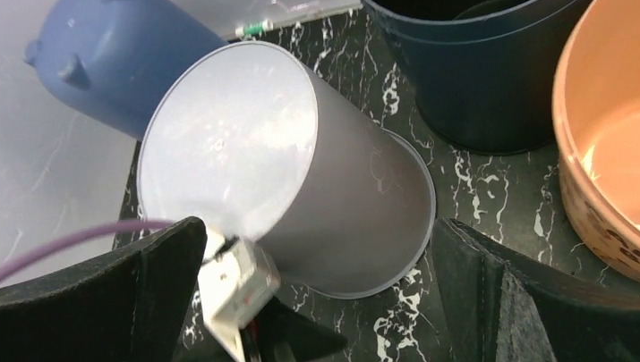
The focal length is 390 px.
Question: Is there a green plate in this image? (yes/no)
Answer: No.

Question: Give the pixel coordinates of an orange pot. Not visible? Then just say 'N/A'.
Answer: (638, 141)

